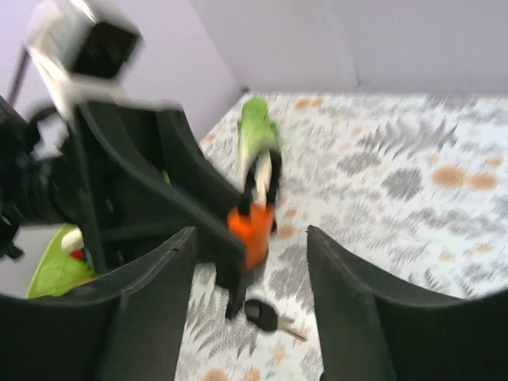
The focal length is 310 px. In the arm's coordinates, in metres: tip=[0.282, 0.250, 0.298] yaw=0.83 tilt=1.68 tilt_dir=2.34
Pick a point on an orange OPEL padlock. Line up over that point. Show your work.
Orange OPEL padlock: pixel (251, 220)
Going straight down, the gripper lands: below the picture
Offset right in the picture ~ -0.004 m
Offset up in the picture ~ 0.018 m
Picture right, in the arm's axes = (cos(yaw), sin(yaw)) = (cos(0.83), sin(0.83)) = (0.675, 0.738)
Picture up, in the arm's axes = (-sin(yaw), cos(yaw)) = (-0.738, 0.675)
Move = offset right * picture right + offset up * picture up = -0.004 * (0.675, 0.738) + 0.018 * (-0.738, 0.675) = (-0.016, 0.009) m
New position = tip + move = (0.282, 0.250) + (-0.016, 0.009) = (0.266, 0.259) m
Length of the move = sqrt((-0.016)**2 + 0.009**2) = 0.018 m
Lined up already (within 0.02 m)? 0.018 < 0.02, so yes
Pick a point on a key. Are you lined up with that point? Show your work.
Key: pixel (259, 313)
Going straight down, the gripper lands: below the picture
Offset right in the picture ~ -0.032 m
Offset up in the picture ~ 0.001 m
Picture right, in the arm's axes = (cos(yaw), sin(yaw)) = (cos(0.83), sin(0.83)) = (0.675, 0.738)
Picture up, in the arm's axes = (-sin(yaw), cos(yaw)) = (-0.738, 0.675)
Move = offset right * picture right + offset up * picture up = -0.032 * (0.675, 0.738) + 0.001 * (-0.738, 0.675) = (-0.022, -0.023) m
New position = tip + move = (0.282, 0.250) + (-0.022, -0.023) = (0.260, 0.227) m
Length of the move = sqrt((-0.022)**2 + (-0.023)**2) = 0.032 m
Lined up (within 0.02 m)? 0.032 >= 0.02, so no
